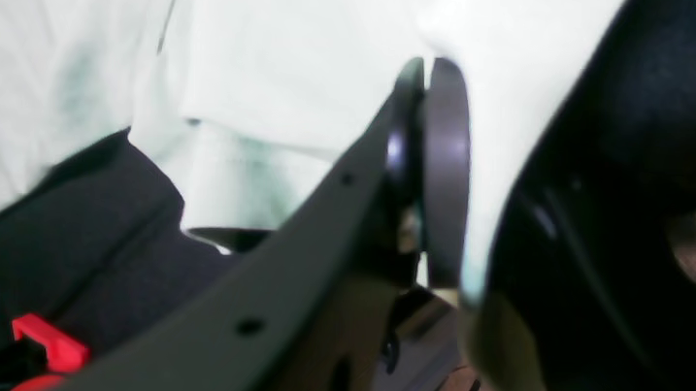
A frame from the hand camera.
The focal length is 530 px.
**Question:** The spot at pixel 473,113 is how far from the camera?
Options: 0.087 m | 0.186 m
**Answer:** 0.087 m

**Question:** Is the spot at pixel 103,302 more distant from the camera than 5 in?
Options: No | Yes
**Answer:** Yes

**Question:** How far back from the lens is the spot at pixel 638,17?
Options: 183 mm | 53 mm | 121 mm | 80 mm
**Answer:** 80 mm

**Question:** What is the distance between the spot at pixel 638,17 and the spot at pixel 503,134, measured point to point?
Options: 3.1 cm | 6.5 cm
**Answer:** 3.1 cm

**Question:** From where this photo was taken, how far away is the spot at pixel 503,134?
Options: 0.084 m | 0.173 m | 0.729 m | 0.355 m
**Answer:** 0.084 m

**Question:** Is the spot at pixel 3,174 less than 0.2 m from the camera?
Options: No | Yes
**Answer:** No

